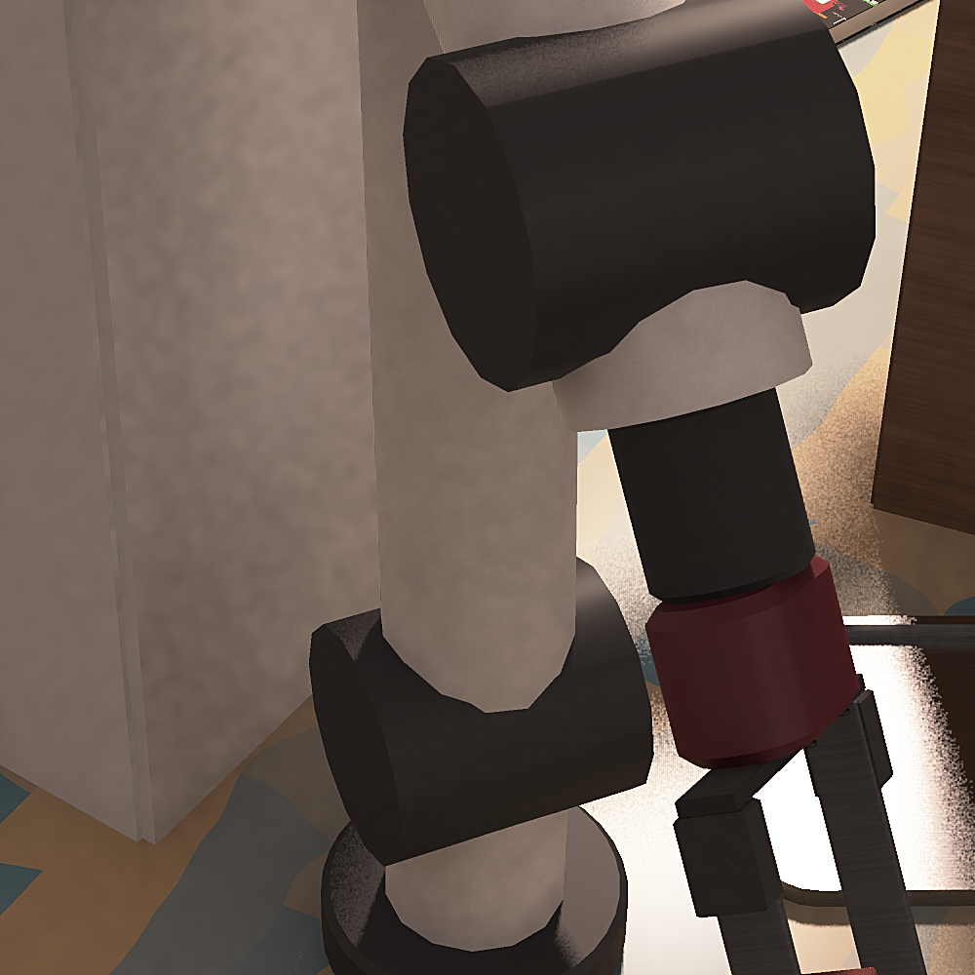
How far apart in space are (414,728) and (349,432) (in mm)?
235

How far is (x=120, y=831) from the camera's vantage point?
1440mm

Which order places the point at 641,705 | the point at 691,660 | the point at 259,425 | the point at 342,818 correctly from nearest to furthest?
the point at 691,660 < the point at 641,705 < the point at 259,425 < the point at 342,818

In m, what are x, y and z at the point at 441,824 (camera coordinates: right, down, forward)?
(-0.019, 0.140, 1.255)

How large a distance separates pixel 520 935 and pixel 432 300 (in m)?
0.35

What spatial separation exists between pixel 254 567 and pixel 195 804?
127 millimetres

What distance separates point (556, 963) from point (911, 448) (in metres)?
0.39

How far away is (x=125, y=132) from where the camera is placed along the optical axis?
1177 millimetres

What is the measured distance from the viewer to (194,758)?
1433 millimetres

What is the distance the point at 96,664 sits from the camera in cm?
136.9

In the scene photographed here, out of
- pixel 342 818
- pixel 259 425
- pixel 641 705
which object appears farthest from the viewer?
pixel 342 818

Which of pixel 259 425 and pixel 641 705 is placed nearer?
pixel 641 705

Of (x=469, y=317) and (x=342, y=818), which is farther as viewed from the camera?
(x=342, y=818)

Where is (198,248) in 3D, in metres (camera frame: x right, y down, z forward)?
(-0.120, -0.099, 1.255)

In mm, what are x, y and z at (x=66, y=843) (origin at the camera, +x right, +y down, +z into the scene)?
(-199, 169, 1435)

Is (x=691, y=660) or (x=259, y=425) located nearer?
(x=691, y=660)

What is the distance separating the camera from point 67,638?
137.1cm

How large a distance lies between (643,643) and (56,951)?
1.130 feet

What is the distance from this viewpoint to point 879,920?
104.3cm

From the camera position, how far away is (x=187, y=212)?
4.060 ft

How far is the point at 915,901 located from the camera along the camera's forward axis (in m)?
1.41

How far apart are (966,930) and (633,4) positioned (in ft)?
1.99

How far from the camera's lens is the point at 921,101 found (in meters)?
1.91
